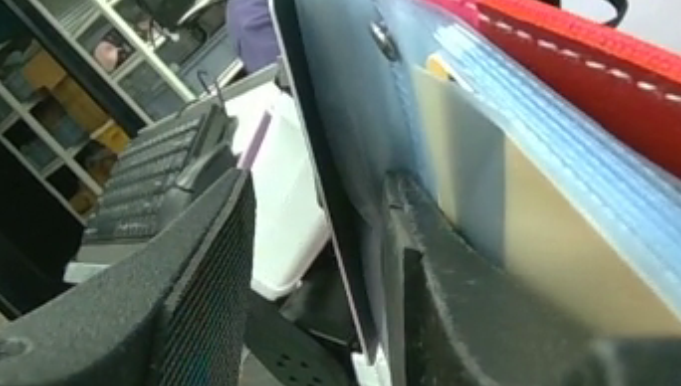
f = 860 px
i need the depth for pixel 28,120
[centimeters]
462.8
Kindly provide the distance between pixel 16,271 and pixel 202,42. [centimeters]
146.3
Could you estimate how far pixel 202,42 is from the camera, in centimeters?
453.9
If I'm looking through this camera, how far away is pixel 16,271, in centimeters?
415.8
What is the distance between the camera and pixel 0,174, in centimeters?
450.0
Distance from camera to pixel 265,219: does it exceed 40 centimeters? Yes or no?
Yes
